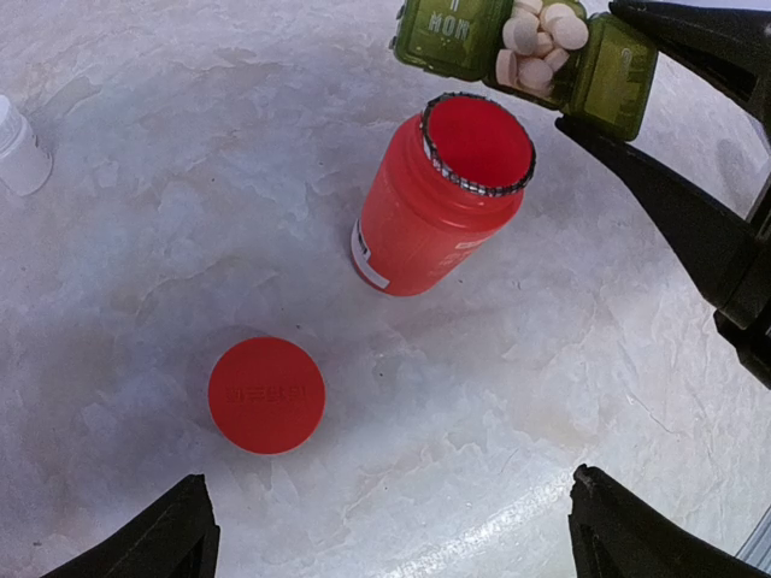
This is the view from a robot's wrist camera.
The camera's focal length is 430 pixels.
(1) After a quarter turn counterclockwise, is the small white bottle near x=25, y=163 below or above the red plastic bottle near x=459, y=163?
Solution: below
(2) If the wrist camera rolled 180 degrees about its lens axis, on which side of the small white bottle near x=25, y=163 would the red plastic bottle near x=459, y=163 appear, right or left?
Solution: left
